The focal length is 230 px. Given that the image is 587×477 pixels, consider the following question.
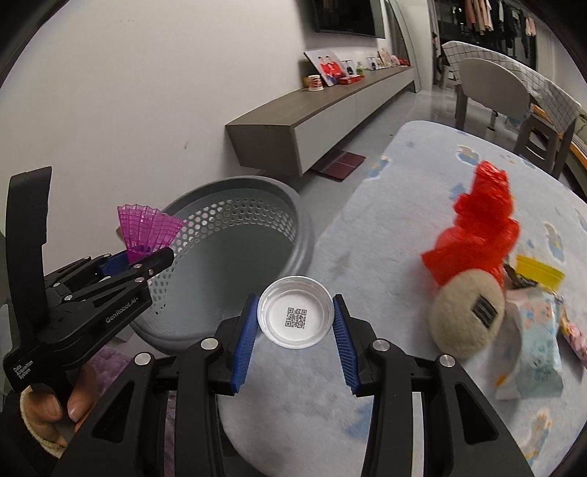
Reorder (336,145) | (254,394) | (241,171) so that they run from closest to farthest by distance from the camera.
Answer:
(254,394)
(241,171)
(336,145)

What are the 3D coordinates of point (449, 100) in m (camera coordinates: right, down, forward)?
(2.087, -2.025, 1.985)

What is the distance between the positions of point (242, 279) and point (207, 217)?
149 millimetres

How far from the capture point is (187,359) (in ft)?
0.211

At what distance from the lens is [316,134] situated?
74.4 centimetres

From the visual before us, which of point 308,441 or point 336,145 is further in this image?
point 336,145

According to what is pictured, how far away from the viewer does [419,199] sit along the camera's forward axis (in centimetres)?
26.0

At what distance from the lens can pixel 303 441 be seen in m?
0.126

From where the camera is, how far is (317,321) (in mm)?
116

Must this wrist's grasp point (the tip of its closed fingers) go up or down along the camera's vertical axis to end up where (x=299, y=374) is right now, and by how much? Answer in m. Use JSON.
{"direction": "down", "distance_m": 0.064}

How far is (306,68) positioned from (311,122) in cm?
61.8

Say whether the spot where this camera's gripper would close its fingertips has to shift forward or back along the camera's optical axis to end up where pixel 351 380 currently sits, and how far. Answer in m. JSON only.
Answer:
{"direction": "back", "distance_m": 0.061}

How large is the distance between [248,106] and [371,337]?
990 mm

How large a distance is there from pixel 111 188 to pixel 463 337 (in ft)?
2.692

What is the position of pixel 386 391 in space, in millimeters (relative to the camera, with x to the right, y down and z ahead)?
(27, 41, 52)

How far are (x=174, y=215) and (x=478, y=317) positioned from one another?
0.407m

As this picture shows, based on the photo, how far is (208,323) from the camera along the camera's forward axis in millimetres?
417

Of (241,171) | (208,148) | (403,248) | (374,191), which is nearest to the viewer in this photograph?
(403,248)

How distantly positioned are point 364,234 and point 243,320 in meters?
0.183

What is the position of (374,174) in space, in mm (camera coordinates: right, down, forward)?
(117, -112, 306)

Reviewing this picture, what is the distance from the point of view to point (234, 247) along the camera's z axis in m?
0.408

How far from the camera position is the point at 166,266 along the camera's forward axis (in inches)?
6.75

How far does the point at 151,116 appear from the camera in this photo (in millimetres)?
510

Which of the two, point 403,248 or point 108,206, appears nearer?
point 403,248

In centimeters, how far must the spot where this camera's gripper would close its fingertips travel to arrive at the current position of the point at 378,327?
8.9

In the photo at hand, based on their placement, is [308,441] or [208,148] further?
[208,148]

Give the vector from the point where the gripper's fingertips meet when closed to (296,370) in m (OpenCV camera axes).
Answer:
(0.000, 0.061, 0.035)
